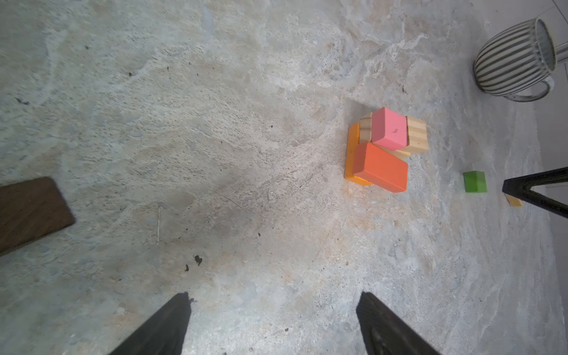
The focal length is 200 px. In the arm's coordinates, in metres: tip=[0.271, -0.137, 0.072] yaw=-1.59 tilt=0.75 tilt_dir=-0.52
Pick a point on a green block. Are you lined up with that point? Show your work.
Green block: pixel (474, 178)
Where the gripper would land, going straight down: (236, 274)
Offset right in the image ≈ 0.366 m
Offset up in the image ≈ 0.101 m
Image right, in the arm's axes = (cos(yaw), sin(yaw)) = (cos(-1.59), sin(-1.59)) = (-0.019, -1.000)
Image up, in the arm's axes = (-sin(yaw), cos(yaw)) = (1.000, -0.019)
Move = offset right × image right + offset up × image up = 0.366 × (-0.019, -1.000) + 0.101 × (1.000, -0.019) = (0.094, -0.368) m
New position = tip + move = (0.271, -0.137) + (0.094, -0.368) = (0.365, -0.505) m
Length of the move = √(0.094² + (-0.368)²) = 0.380 m
Lined up (within 0.02 m)? 0.380 ≥ 0.02, so no
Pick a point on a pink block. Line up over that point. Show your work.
Pink block: pixel (389, 136)
Where the gripper would land, going straight down: (236, 274)
Offset right in the image ≈ 0.128 m
Offset up in the image ≈ 0.109 m
Image right, in the arm's axes = (cos(yaw), sin(yaw)) = (cos(-1.59), sin(-1.59)) = (-0.019, -1.000)
Image up, in the arm's axes = (-sin(yaw), cos(yaw)) = (1.000, -0.019)
Move = offset right × image right + offset up × image up = 0.128 × (-0.019, -1.000) + 0.109 × (1.000, -0.019) = (0.107, -0.130) m
New position = tip + move = (0.271, -0.137) + (0.107, -0.130) = (0.378, -0.267) m
Length of the move = √(0.107² + (-0.130)²) = 0.168 m
Lined up before moving (within 0.02 m)? 0.168 ≥ 0.02, so no
